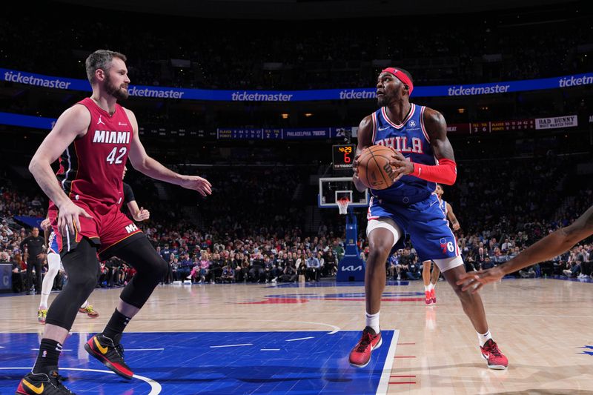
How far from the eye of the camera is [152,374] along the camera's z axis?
460 centimetres

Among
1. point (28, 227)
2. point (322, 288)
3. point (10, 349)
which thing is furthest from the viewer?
point (28, 227)

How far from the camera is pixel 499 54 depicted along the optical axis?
127 ft

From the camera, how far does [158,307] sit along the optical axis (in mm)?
11594

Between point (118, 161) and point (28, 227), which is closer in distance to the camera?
point (118, 161)

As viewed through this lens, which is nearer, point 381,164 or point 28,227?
point 381,164

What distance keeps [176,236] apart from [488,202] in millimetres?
17351

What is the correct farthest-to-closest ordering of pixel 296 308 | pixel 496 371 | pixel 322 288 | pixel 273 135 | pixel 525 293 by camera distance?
1. pixel 273 135
2. pixel 322 288
3. pixel 525 293
4. pixel 296 308
5. pixel 496 371

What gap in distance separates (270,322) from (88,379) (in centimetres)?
412

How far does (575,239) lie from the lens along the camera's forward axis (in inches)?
110

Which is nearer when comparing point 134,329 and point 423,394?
point 423,394

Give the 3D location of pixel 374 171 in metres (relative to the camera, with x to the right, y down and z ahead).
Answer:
(0.59, -0.20, 4.50)

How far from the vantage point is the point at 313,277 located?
2342cm

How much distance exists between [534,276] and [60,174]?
840 inches

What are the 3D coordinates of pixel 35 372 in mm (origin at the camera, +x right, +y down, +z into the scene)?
(-1592, 1069, 3641)

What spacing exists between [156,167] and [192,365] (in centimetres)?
167

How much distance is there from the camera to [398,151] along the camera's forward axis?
4875mm

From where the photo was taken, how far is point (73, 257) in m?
3.98

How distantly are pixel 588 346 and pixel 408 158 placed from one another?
9.05 feet

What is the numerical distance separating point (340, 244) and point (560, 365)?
2127 centimetres

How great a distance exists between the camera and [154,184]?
36.3m

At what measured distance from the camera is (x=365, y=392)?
384cm

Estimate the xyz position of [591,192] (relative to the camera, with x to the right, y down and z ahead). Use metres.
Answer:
(15.38, -0.27, 31.02)
